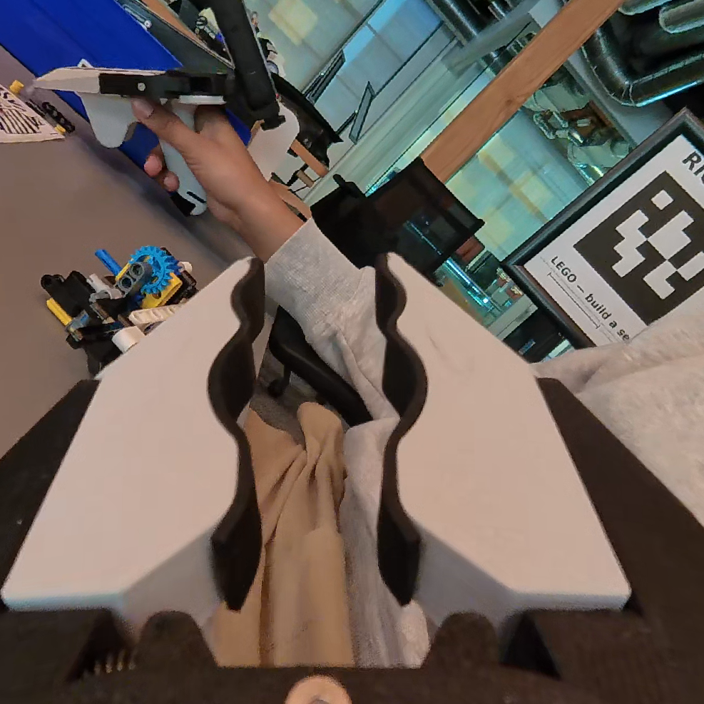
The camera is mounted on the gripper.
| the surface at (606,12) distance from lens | 2.694 m |
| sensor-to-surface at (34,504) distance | 0.073 m |
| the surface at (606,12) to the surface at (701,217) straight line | 2.508 m |
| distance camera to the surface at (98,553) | 0.068 m |
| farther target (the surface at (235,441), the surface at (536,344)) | the surface at (536,344) |
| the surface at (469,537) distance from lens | 0.072 m |
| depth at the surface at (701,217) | 0.778 m |
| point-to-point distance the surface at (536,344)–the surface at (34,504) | 0.905 m |
